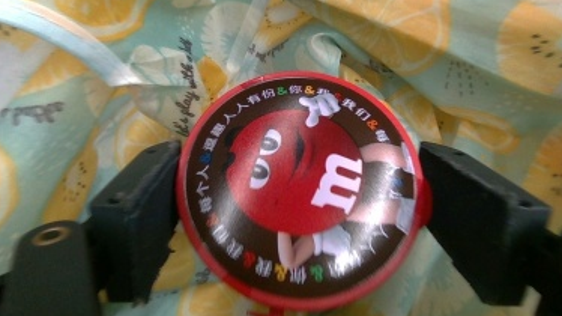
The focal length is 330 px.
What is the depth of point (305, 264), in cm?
6.9
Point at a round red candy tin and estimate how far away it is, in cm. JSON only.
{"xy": [304, 202], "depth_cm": 7.4}
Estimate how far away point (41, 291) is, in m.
0.049
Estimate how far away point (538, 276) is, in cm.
6.1
